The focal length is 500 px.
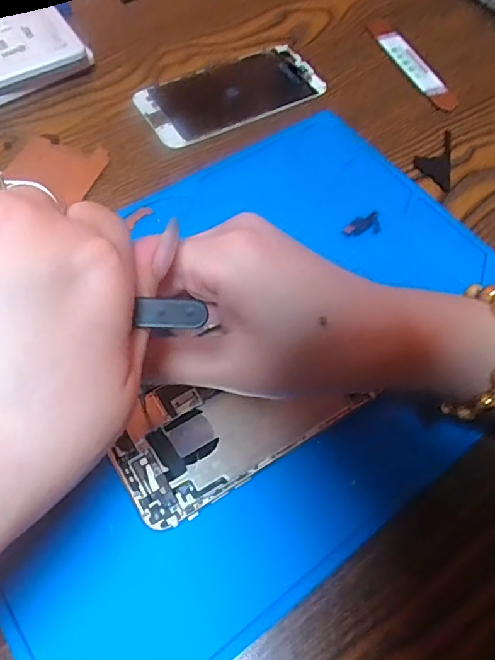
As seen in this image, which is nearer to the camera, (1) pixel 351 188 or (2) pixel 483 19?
(1) pixel 351 188

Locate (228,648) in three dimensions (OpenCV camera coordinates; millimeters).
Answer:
(-8, 132, 208)

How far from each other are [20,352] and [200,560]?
15.2 centimetres

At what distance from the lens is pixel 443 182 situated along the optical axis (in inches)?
13.26

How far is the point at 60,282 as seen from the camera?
0.368 ft

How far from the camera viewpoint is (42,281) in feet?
0.359

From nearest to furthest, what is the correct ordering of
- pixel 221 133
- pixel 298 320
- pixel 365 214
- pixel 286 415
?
pixel 298 320 → pixel 286 415 → pixel 365 214 → pixel 221 133

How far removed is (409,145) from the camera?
0.358 meters

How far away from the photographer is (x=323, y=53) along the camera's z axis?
40.1 cm

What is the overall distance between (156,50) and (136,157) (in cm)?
11.7

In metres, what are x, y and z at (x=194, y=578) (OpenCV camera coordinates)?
(-0.023, 0.107, 0.216)

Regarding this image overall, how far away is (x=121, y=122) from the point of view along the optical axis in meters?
0.349

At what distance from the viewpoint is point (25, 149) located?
33.2cm

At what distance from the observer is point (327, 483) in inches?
9.38

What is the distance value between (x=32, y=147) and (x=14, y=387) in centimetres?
28.3

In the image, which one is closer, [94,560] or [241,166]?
[94,560]

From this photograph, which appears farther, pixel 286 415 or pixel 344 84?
pixel 344 84

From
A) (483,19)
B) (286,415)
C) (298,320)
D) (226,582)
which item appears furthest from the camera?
(483,19)

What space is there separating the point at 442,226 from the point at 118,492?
248mm

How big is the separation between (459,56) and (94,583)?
1.493 feet

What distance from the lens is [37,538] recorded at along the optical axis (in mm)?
218

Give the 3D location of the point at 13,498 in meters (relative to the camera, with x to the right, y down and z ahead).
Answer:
(-0.048, 0.034, 0.102)

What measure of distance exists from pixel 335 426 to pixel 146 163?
0.210 m
